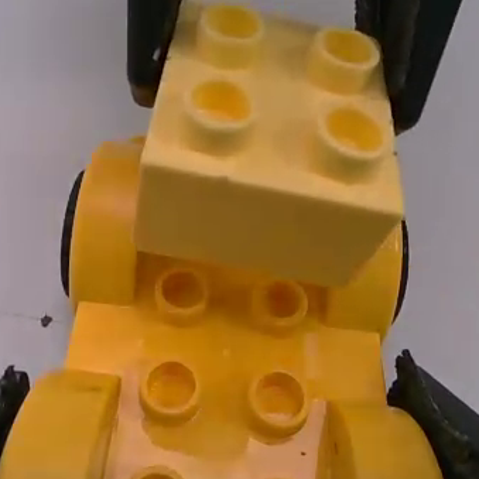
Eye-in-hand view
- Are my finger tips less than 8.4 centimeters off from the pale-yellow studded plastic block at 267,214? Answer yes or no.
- Yes.
